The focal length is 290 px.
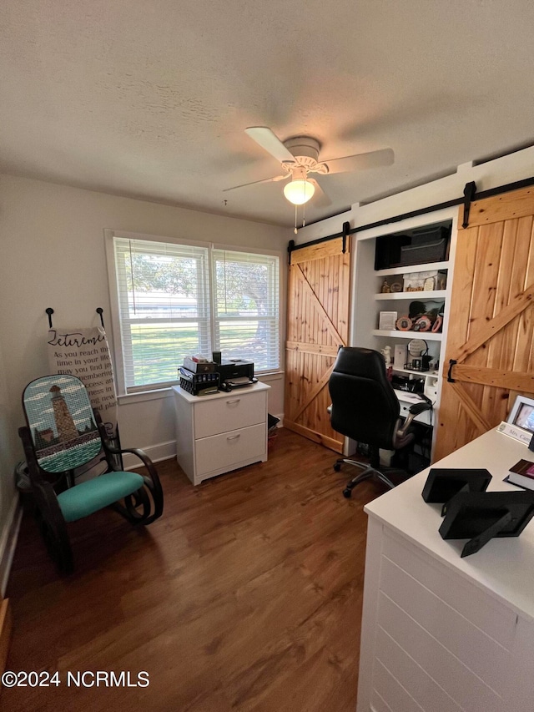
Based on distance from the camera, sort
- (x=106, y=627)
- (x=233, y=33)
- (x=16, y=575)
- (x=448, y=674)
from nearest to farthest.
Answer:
(x=448, y=674) < (x=233, y=33) < (x=106, y=627) < (x=16, y=575)

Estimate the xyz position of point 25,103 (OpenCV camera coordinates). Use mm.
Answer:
(-1118, -1170, 1339)

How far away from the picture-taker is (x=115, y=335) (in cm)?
257

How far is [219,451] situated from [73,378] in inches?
50.7

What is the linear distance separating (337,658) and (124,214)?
3.22m

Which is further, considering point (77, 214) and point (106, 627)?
point (77, 214)

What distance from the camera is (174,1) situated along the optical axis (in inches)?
35.2

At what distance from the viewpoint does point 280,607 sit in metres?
1.46

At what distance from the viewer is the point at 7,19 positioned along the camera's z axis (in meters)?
0.94

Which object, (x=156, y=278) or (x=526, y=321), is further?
(x=156, y=278)

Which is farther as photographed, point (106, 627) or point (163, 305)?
point (163, 305)

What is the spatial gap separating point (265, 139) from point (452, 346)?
70.6 inches

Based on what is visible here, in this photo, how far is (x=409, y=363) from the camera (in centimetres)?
264

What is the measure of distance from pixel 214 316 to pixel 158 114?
1.80 meters

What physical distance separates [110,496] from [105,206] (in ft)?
7.38

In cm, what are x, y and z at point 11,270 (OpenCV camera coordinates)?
(-188, -63, 213)

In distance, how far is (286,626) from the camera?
1.37 metres

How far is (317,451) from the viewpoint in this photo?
3.04 metres

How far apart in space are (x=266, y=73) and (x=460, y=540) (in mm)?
1786

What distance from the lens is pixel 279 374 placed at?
362 cm

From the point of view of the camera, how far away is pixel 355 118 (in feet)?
4.72

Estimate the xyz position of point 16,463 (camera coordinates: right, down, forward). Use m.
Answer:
(-1.92, 0.82, 2.21)

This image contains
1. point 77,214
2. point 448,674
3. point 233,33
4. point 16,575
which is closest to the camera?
point 448,674
